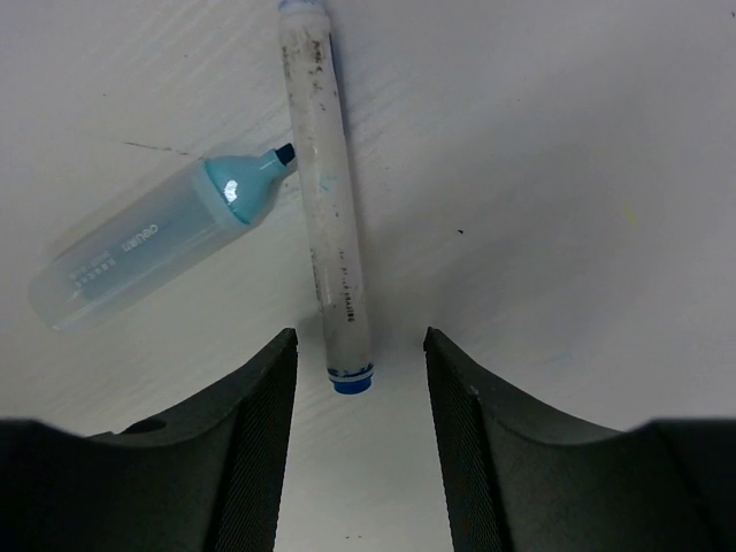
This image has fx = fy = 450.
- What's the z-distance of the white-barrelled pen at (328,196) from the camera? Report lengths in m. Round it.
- about 0.13 m
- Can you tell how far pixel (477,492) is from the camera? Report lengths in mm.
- about 80 mm
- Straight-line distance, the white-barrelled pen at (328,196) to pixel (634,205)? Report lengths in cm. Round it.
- about 9 cm
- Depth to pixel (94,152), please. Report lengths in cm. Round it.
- about 14 cm
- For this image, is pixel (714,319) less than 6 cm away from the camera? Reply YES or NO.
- NO
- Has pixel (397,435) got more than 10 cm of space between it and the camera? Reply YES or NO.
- YES
